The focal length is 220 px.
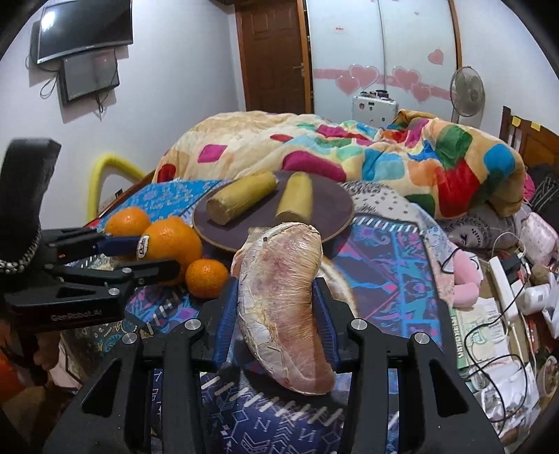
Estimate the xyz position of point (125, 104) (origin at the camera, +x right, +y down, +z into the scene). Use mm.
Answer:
(-987, -845, 1002)

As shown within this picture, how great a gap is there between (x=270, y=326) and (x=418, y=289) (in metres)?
0.14

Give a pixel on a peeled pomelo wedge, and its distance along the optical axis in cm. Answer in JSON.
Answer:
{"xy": [283, 304], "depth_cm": 10.6}

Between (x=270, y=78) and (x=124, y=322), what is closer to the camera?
(x=124, y=322)

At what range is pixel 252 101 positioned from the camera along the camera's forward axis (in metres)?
2.46

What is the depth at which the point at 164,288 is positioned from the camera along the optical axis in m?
0.18

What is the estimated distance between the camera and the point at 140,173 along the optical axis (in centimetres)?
126.7

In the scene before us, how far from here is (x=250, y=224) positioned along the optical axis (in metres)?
0.25

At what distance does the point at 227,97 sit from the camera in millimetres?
2229

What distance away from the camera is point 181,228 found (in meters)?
0.17

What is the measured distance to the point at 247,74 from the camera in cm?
221.7

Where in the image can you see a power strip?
[503,281]

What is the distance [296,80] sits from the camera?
2113 millimetres

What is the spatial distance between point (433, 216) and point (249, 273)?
0.52 meters

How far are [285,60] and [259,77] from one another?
0.41m

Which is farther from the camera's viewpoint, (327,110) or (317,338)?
(327,110)

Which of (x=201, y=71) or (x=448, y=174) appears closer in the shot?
(x=448, y=174)

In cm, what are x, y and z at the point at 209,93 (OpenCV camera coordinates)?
(-67.7, -145.7, 187.8)

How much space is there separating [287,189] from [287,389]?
0.675 feet
